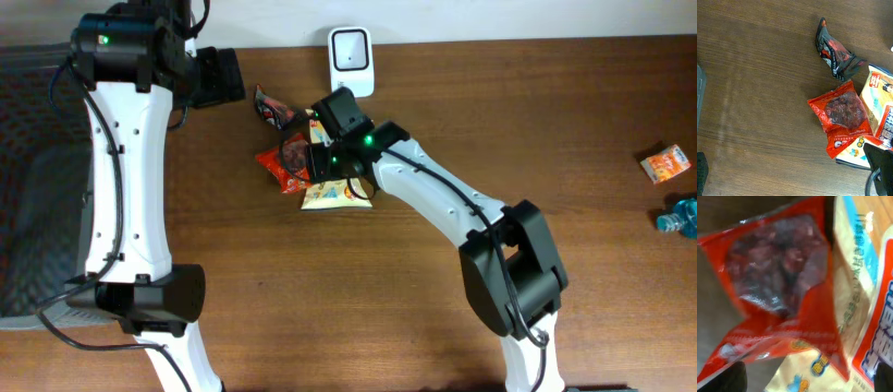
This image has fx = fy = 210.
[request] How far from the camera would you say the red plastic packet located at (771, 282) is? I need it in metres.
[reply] 0.154
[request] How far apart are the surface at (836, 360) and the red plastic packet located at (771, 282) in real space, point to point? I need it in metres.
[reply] 0.070
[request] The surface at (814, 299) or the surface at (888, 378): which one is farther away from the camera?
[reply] surface at (814, 299)
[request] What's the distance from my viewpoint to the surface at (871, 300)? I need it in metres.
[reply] 0.127
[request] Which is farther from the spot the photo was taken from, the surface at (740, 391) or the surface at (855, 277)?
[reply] surface at (855, 277)
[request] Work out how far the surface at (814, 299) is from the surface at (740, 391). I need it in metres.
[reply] 0.067
